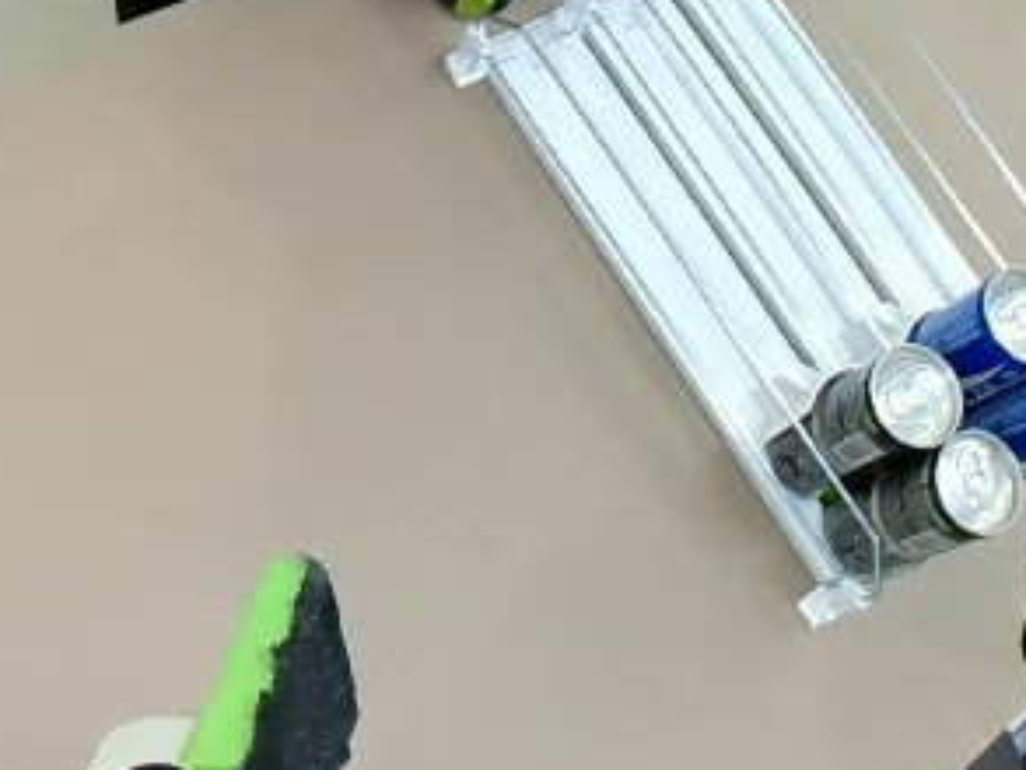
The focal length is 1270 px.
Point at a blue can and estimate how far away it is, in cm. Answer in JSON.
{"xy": [999, 330], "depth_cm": 60.0}
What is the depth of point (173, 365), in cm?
60.2
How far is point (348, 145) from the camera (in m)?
0.68
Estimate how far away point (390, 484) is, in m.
0.61
